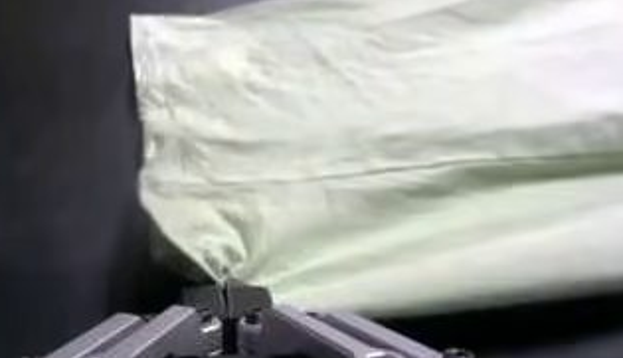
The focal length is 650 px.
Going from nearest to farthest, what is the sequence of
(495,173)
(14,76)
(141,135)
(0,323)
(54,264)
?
1. (0,323)
2. (54,264)
3. (495,173)
4. (141,135)
5. (14,76)

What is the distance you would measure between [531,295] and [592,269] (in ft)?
0.079

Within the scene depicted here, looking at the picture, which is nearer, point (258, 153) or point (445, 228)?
point (445, 228)

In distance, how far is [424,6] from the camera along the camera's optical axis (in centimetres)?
46.3

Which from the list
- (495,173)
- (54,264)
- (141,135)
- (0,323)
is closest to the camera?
(0,323)

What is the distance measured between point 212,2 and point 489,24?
209 mm

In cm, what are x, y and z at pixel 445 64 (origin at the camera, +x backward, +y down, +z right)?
(-39.9, -6.8, 7.7)

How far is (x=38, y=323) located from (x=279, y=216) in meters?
0.109

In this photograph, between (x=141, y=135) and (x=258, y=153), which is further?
(x=141, y=135)

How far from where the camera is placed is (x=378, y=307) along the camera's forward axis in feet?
0.865

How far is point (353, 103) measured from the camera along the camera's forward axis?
36.2 cm

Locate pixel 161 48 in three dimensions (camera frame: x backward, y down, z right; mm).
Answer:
(-419, -87, -100)

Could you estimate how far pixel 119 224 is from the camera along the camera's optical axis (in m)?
0.298

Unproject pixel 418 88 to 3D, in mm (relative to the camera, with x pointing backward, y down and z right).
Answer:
(-376, -51, 58)

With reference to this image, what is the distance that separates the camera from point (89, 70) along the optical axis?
1.382 feet

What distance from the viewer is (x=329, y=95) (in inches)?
14.51

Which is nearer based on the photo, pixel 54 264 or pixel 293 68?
pixel 54 264

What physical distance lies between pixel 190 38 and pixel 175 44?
1.2 centimetres

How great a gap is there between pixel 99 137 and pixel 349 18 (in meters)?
0.194

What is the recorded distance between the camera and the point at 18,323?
0.810 ft

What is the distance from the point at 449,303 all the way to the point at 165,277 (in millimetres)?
116

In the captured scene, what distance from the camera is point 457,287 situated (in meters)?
0.270

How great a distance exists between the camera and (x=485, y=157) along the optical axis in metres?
0.319
